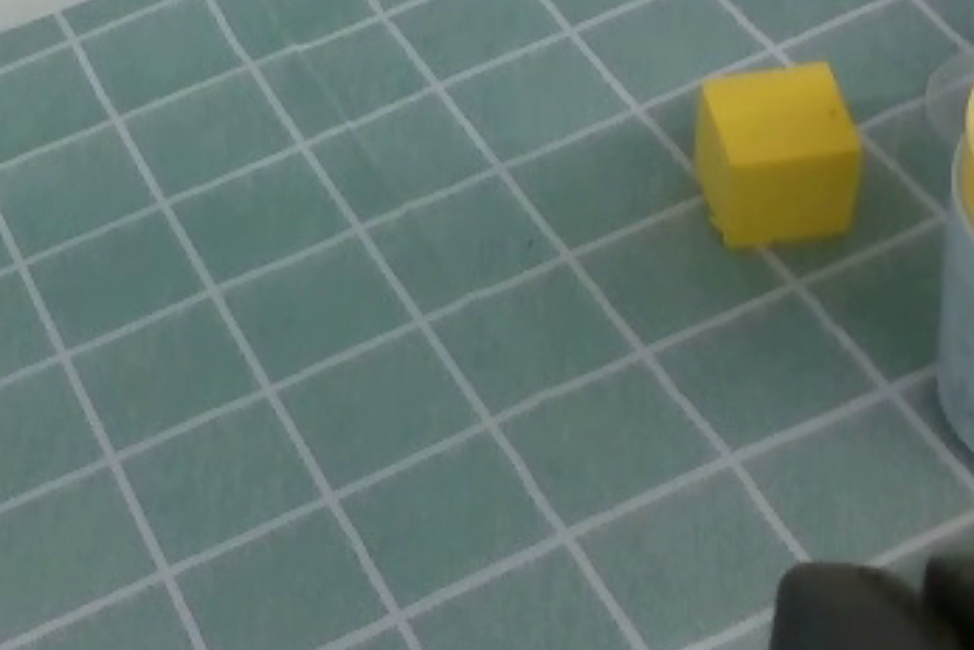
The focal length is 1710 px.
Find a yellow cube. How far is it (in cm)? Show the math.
Position in the image: (778, 153)
Endpoints: (765, 70), (790, 240)
Apparent size = sqrt((790 - 765)**2 + (240 - 70)**2) = 172 px
Physical size ~ 4.9 cm
Depth = focal length * physical size / apparent size = 1710 * 4.9 / 172 = 48.7 cm
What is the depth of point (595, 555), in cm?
43.7
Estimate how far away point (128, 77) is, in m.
0.586
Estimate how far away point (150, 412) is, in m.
0.490
